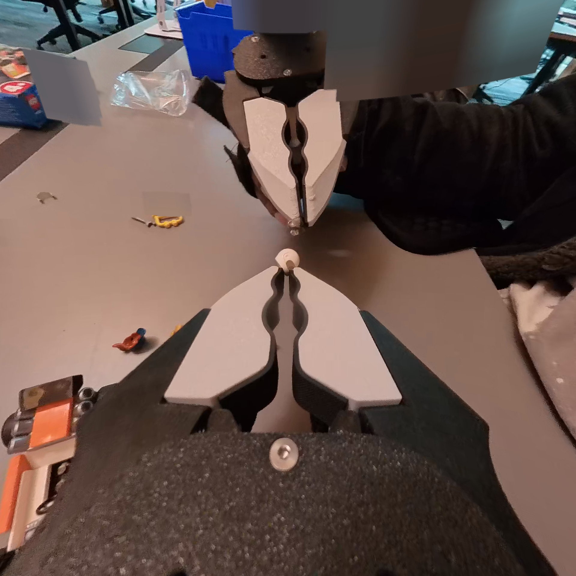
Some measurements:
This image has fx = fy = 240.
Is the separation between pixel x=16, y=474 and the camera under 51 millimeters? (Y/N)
N
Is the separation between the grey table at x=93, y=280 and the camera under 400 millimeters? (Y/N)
Y
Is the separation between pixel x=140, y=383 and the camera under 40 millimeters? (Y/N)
N
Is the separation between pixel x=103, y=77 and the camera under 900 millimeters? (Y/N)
Y
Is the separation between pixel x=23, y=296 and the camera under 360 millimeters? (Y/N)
Y
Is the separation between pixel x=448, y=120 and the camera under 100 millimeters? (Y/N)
N
